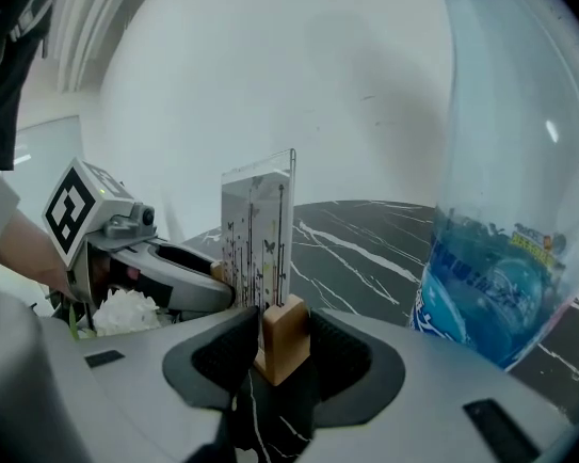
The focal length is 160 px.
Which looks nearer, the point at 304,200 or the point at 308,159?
the point at 308,159

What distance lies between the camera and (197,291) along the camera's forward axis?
0.341ft

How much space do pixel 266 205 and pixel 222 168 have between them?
2.107ft

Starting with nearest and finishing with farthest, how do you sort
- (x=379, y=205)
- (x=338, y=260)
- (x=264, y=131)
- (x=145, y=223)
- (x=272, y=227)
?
(x=272, y=227) → (x=145, y=223) → (x=338, y=260) → (x=379, y=205) → (x=264, y=131)

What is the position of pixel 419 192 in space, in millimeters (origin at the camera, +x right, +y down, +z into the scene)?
(365, -110, 376)

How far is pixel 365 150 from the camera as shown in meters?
0.400

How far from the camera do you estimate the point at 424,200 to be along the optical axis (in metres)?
0.377

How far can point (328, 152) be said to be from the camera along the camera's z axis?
44.3 centimetres

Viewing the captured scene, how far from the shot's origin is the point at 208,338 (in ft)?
0.198

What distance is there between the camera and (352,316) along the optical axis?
0.278ft

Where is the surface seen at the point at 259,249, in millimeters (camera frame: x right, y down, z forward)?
(-20, 12, 105)

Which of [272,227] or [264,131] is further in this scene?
[264,131]

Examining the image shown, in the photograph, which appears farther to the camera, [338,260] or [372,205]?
[372,205]

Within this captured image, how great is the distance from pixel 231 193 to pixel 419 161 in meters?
0.481

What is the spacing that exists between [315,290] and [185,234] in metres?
1.080

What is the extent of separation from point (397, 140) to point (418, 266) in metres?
0.366

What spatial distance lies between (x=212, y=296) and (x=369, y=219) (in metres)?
0.314

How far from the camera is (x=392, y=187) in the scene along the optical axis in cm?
40.5

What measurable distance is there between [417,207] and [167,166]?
1171mm

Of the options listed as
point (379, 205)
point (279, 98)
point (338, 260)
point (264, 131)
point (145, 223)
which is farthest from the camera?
point (264, 131)

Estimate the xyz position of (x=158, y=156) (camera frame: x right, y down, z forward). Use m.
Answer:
(-0.831, -0.483, 0.796)

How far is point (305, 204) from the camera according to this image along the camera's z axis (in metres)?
0.539

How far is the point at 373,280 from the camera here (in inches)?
6.46
